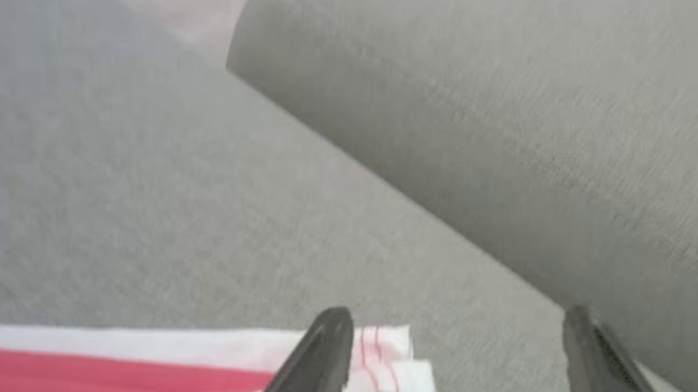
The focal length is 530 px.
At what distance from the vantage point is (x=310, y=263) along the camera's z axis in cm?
21.7

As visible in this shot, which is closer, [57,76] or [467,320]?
[467,320]

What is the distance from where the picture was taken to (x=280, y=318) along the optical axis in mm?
194

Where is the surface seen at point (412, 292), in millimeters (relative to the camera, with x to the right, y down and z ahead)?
(26, 40, 215)

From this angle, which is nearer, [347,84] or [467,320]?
[467,320]

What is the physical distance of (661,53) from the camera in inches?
15.14

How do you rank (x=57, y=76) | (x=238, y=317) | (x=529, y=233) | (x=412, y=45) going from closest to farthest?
(x=238, y=317) → (x=57, y=76) → (x=529, y=233) → (x=412, y=45)

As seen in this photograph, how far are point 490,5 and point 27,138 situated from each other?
0.308 metres

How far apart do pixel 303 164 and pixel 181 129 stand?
0.055 m

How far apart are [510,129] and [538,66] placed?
5.8 centimetres

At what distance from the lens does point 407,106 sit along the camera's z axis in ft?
1.231

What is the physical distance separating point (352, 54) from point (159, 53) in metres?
0.136

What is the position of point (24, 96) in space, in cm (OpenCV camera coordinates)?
(-13.7, -4.1, 26.1)

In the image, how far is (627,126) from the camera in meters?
0.338

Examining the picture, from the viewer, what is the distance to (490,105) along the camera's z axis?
1.169 feet

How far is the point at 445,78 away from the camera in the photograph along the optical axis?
1.214ft

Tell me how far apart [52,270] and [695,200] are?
1.106 ft

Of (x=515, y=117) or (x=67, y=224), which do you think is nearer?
(x=67, y=224)

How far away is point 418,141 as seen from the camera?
1.221 ft

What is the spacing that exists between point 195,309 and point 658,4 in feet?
1.453

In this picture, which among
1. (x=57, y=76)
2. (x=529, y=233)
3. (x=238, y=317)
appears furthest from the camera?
(x=529, y=233)

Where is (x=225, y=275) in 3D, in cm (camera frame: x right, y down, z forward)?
(-4.5, 3.0, 20.6)

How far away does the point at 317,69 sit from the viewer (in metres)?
0.409
